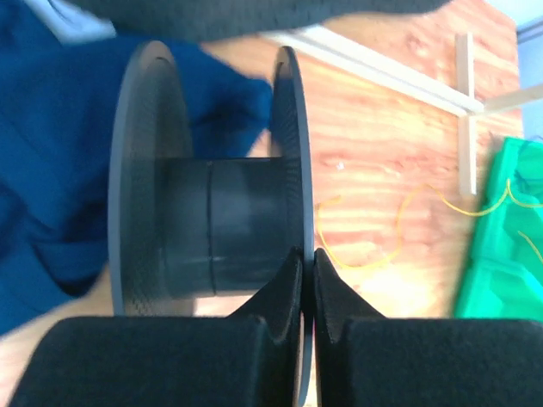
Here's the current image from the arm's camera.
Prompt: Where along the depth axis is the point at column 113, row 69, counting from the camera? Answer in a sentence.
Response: The point at column 113, row 69 sits 27.1 cm from the camera.

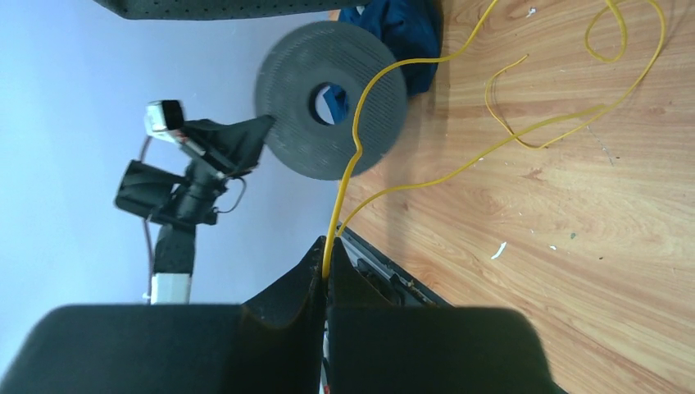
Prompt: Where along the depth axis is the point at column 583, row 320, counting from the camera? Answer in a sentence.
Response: The point at column 583, row 320 sits 31.0 cm from the camera.

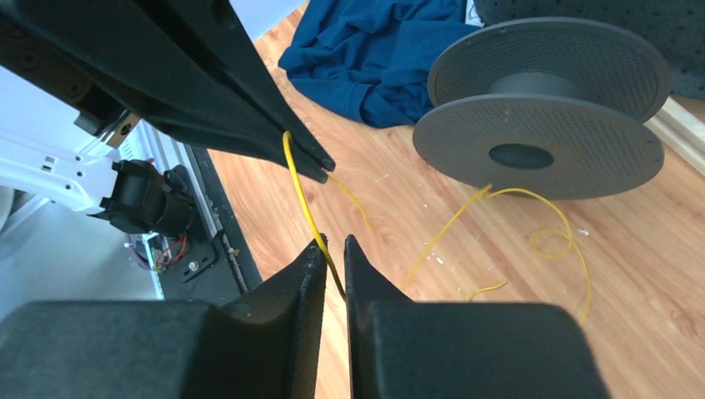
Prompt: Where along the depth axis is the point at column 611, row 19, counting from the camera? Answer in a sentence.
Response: The point at column 611, row 19 sits 33.0 cm from the camera.

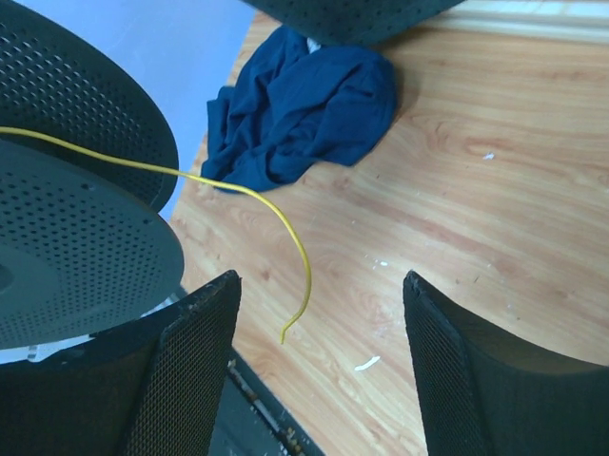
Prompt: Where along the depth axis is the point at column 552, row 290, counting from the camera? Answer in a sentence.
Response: The point at column 552, row 290 sits 31.4 cm from the camera.

